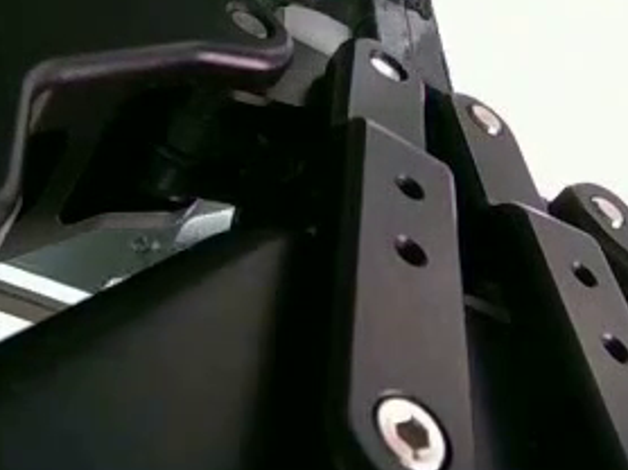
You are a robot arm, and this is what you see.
From where this photo was taken, how far away is the spot at pixel <414, 57> in m?
About 0.14 m.

Nearer to camera: the spot at pixel <247, 19>, or the spot at pixel <118, 328>?
The spot at pixel <118, 328> is nearer.

What's the camera's distance to the spot at pixel <215, 125> in m?
Roughly 0.11 m from the viewpoint.

If I drew a straight line from the spot at pixel <353, 224> to the spot at pixel <172, 1>, how long would it be in m?
It comes to 0.04 m.

I'd like the distance from the camera to the spot at pixel <529, 410>. (in m)
Somewhere near 0.09 m.

What is the depth value of the spot at pixel <172, 1> in m?
It's roughly 0.11 m from the lens.

